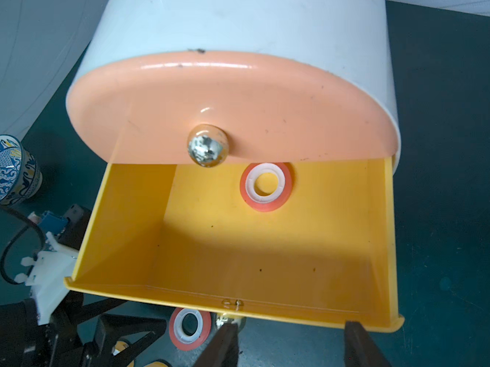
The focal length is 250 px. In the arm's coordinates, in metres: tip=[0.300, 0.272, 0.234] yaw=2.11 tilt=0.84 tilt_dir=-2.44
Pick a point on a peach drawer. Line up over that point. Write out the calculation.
Peach drawer: at (267, 99)
Spot straight below the gripper: (316, 314)
Error right in the picture ≈ -0.008 m
Error up in the picture ≈ 0.090 m
Picture right, in the arm's axes = (cos(yaw), sin(yaw)) = (cos(2.11), sin(2.11)) = (-0.513, 0.858)
Picture up, in the arm's axes = (-sin(yaw), cos(yaw)) = (-0.858, -0.513)
Move = error right × picture right + error up × picture up = -0.008 × (-0.513, 0.858) + 0.090 × (-0.858, -0.513) = (-0.073, -0.053) m
New position = tip + move = (0.300, 0.272) + (-0.073, -0.053) = (0.227, 0.219) m
Distance to move = √((-0.073)² + (-0.053)²) = 0.090 m
Lined up already (within 0.02 m)? 0.090 ≥ 0.02, so no
